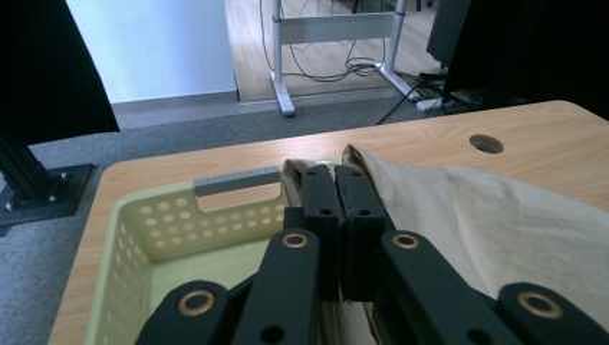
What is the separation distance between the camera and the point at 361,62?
2310mm

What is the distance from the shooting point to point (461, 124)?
0.521 metres

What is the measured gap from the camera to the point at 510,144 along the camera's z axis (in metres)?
0.479

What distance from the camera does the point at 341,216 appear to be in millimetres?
81

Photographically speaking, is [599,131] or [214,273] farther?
[599,131]

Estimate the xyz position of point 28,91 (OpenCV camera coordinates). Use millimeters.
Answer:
(-914, -269, 1022)

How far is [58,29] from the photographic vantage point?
0.960m

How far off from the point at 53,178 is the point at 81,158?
0.625 feet

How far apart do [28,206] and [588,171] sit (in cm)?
160.6

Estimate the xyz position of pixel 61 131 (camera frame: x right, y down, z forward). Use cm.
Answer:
(-89.2, -15.0, 113.2)

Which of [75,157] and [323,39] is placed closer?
[75,157]

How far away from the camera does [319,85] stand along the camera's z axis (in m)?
2.026

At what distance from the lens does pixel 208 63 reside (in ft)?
5.390

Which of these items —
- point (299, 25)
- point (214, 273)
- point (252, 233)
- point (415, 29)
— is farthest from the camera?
point (415, 29)

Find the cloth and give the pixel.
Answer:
(490, 222)

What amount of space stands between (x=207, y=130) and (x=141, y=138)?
0.323 meters

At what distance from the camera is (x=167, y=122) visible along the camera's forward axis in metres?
1.663

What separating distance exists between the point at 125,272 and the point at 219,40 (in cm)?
156.3
